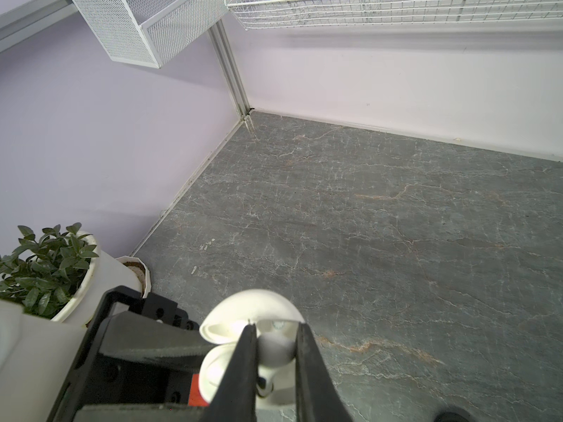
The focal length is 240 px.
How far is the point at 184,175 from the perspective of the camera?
66.1 cm

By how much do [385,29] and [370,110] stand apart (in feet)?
0.541

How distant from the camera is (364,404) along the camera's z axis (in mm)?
326

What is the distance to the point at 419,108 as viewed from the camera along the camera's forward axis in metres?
0.529

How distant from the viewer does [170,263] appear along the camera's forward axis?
510 millimetres

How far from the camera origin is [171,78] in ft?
1.851

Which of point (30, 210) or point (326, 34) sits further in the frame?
point (326, 34)

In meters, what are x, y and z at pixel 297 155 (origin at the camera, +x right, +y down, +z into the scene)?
(0.041, -0.134, 0.603)

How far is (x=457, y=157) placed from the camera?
0.499 meters

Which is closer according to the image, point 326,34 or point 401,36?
point 401,36

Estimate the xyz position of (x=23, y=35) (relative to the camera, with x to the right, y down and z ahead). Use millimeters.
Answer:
(-382, -243, 329)

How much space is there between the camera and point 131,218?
1.854 feet

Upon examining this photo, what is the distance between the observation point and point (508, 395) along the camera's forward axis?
0.304 m

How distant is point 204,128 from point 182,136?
0.081m

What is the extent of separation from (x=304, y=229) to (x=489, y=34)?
1.444 ft

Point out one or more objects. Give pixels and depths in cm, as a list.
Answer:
- white earbud [276, 348]: 9.1 cm

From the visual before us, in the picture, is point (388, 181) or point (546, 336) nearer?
point (546, 336)

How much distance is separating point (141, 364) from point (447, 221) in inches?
18.95
